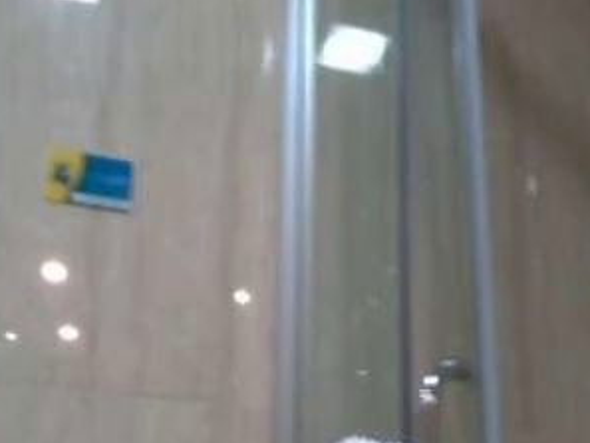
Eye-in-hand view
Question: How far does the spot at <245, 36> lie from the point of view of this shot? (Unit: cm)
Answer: around 110.8 centimeters

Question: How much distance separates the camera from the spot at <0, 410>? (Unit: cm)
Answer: around 84.7 centimeters

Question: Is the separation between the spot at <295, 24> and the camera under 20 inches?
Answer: no

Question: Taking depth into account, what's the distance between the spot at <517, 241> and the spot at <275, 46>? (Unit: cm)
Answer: around 50.2 centimeters

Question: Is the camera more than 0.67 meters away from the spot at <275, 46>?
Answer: yes

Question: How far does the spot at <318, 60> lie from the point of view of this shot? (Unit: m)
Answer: around 1.084 meters

